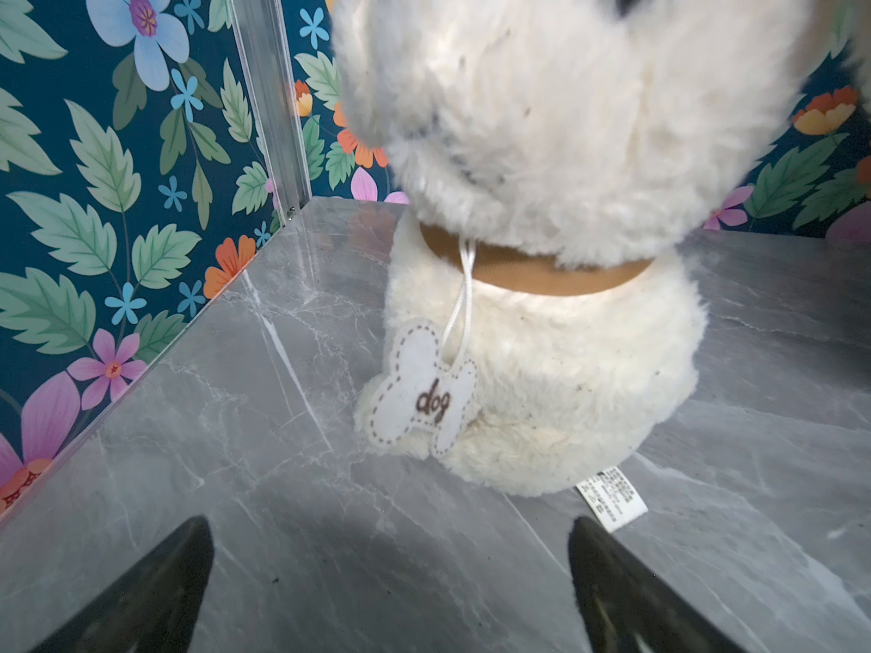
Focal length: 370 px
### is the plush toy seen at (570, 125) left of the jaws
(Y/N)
N.

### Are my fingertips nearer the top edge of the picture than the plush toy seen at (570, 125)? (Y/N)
N.

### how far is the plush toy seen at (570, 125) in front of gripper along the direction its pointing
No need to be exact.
Approx. 1 inch.

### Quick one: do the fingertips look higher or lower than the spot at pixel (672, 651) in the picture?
In the picture, the fingertips appear higher than the spot at pixel (672, 651).

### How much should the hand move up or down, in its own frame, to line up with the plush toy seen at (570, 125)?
Go 3.5 inches up.

